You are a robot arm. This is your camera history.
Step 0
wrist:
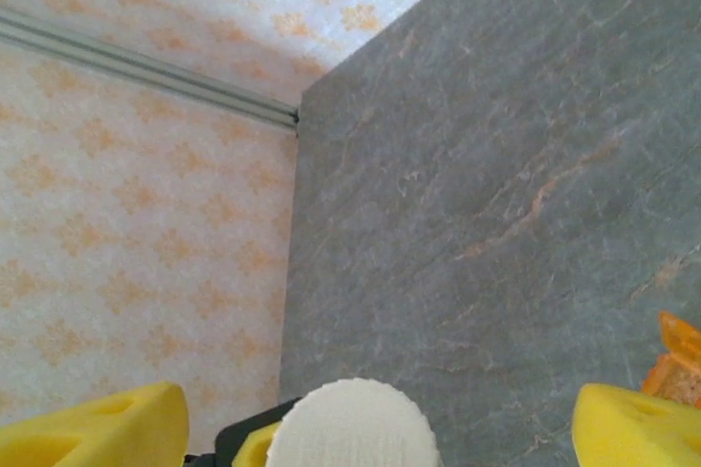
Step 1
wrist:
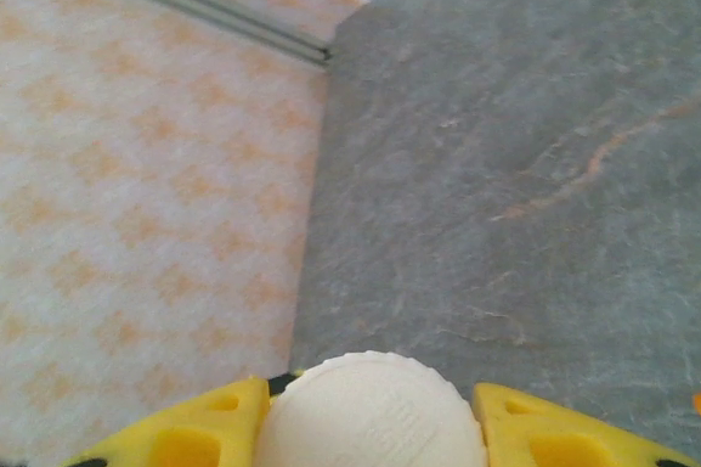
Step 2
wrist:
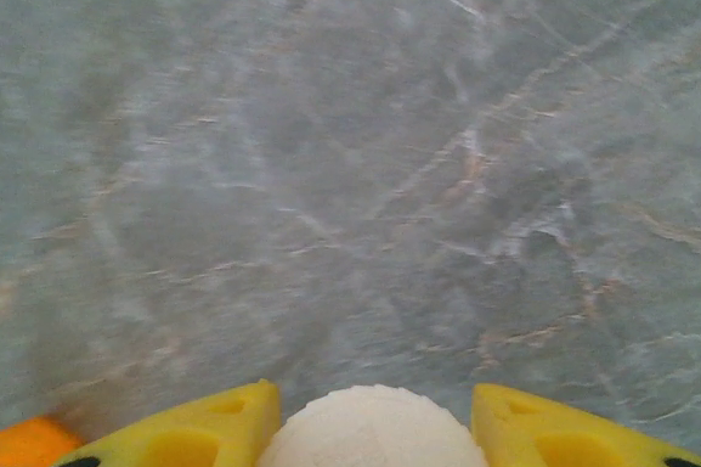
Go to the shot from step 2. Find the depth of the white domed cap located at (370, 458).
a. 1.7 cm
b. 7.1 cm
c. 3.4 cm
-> b
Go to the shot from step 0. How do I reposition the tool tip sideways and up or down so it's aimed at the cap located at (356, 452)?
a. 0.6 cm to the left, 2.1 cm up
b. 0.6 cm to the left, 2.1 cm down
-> b
